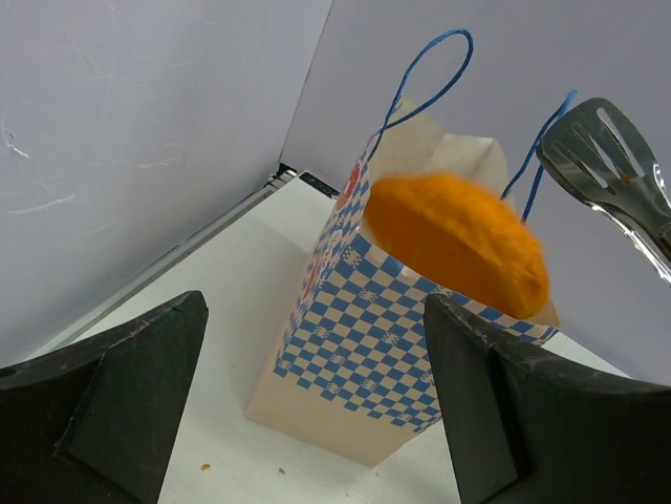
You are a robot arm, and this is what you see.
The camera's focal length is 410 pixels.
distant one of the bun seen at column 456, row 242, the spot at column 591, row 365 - The spot at column 591, row 365.
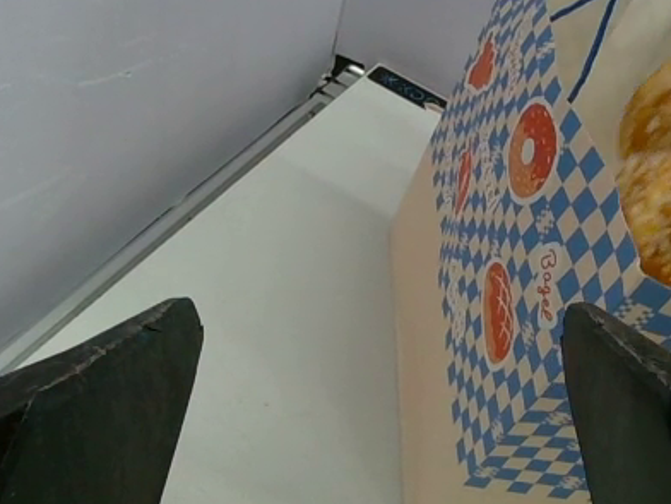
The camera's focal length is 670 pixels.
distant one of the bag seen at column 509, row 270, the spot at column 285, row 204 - The spot at column 285, row 204.
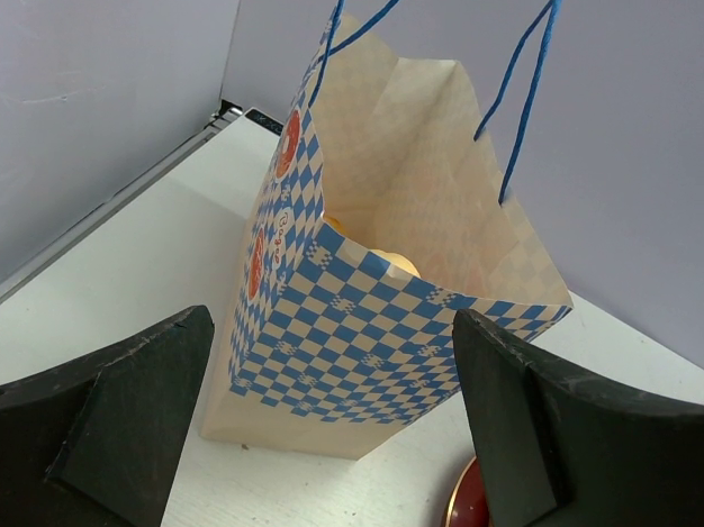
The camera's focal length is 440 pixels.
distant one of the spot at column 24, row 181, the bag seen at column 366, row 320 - The spot at column 24, row 181.
